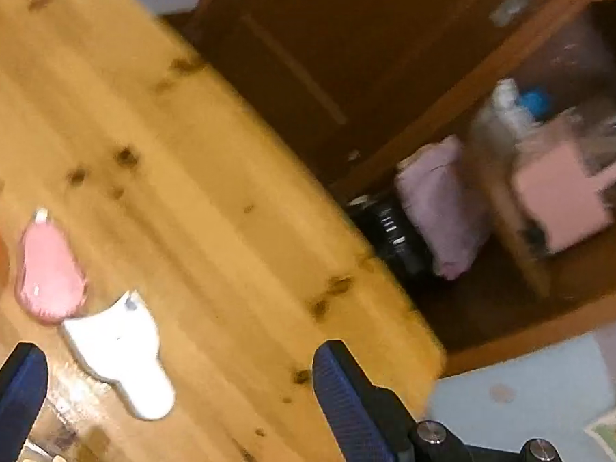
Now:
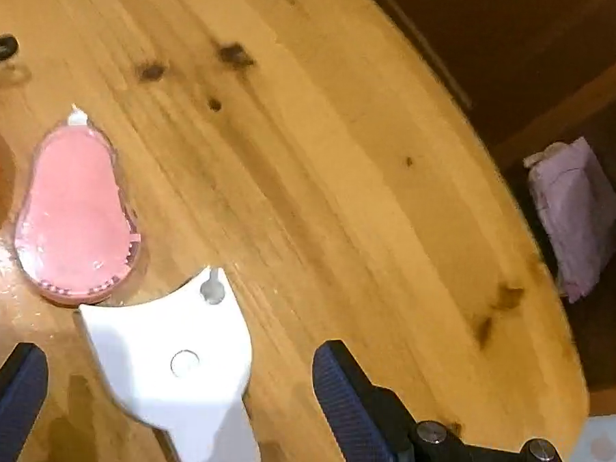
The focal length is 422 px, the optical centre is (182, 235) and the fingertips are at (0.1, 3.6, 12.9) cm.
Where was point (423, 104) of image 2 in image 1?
[261, 162]
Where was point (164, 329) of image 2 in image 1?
[109, 327]
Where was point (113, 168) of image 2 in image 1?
[67, 244]
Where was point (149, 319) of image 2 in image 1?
[100, 323]
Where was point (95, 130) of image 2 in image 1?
[52, 221]
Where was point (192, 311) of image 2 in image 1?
[123, 315]
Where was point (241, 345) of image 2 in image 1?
[152, 331]
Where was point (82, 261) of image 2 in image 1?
[60, 298]
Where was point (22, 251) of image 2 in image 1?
[24, 297]
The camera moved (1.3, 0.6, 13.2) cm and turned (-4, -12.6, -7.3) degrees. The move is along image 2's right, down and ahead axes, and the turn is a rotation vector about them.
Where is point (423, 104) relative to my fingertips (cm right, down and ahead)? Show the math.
Match in image 1: (261, 162)
Lens distortion: too large to triangulate
Depth ≈ 23.9 cm
Right of the camera ≈ 16.1 cm
Down from the camera ≈ -8.7 cm
Offset = (right, down, depth) - fingertips = (16.1, -8.7, 23.9) - (0.1, 3.6, 12.9) = (16.0, -12.3, 11.0) cm
Between the fingers? no
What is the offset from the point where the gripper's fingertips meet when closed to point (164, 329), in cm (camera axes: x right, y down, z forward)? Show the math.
Match in image 1: (109, 327)
Lens distortion: too large to triangulate
Depth ≈ 14.1 cm
Right of the camera = (x - centre x) * depth / focal length = (164 - 182) * 14.1 / 422 = -0.6 cm
Down from the camera = (y - centre y) * depth / focal length = (329 - 235) * 14.1 / 422 = 3.1 cm
Offset = (right, down, depth) - fingertips = (-0.6, 3.1, 14.1) - (0.1, 3.6, 12.9) = (-0.7, -0.5, 1.2) cm
Between the fingers? maybe
